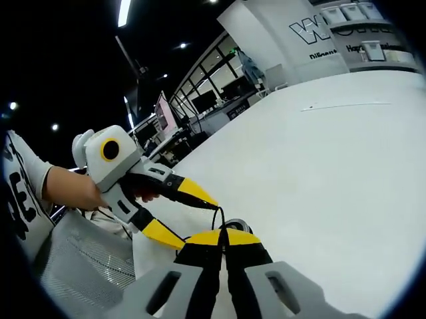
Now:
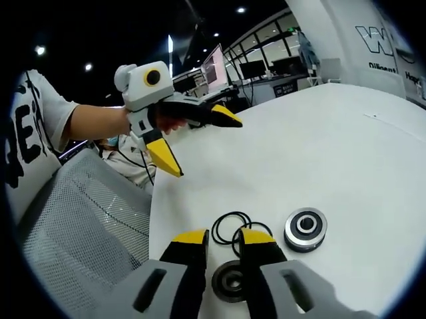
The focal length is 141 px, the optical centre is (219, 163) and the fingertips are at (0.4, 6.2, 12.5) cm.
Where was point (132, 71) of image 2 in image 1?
[87, 145]
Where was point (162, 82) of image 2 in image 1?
[121, 153]
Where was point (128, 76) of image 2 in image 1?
[85, 153]
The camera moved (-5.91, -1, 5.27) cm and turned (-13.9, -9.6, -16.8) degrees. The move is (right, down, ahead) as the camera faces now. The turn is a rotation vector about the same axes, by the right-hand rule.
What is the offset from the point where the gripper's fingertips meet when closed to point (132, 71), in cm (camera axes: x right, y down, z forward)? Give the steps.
Same point in image 1: (87, 145)
Lens distortion: too large to triangulate
Depth: about 13.9 cm
Right of the camera: about -12.3 cm
Down from the camera: about -13.0 cm
From the fingertips = (right, down, depth) - fingertips = (-12.3, -13.0, 13.9) - (0.4, 6.2, 12.5) = (-12.7, -19.2, 1.4) cm
Would the fingertips close on that exact spot? no
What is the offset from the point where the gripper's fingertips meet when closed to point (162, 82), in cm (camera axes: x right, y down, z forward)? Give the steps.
Same point in image 1: (121, 153)
Lens distortion: too large to triangulate
Depth: about 17.2 cm
Right of the camera: about -8.5 cm
Down from the camera: about -12.1 cm
From the fingertips = (right, down, depth) - fingertips = (-8.5, -12.1, 17.2) - (0.4, 6.2, 12.5) = (-8.9, -18.3, 4.7) cm
Would the fingertips close on that exact spot? no
